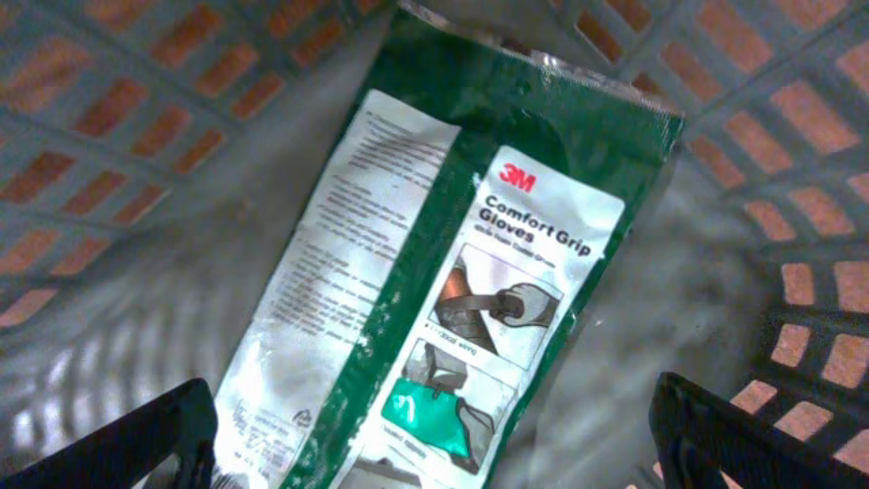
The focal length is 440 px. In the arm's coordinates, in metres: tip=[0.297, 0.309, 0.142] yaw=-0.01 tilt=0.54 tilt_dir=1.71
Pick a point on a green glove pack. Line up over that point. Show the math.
Green glove pack: pixel (462, 258)
Spot straight below the gripper: (453, 337)
Error right in the image ~ 0.004 m
Error up in the image ~ 0.035 m
Image right, in the arm's axes = (cos(yaw), sin(yaw)) = (cos(-0.01), sin(-0.01)) = (1.000, -0.010)
Image up, in the arm's axes = (-sin(yaw), cos(yaw)) = (0.010, 1.000)
Move = error right * image right + error up * image up = 0.004 * (1.000, -0.010) + 0.035 * (0.010, 1.000) = (0.004, 0.035) m
Target = tip + move = (0.297, 0.309) + (0.004, 0.035) = (0.301, 0.344) m
Distance to move = sqrt(0.004**2 + 0.035**2) = 0.035 m
Lined up before the move (within 0.02 m)? 0.035 >= 0.02, so no
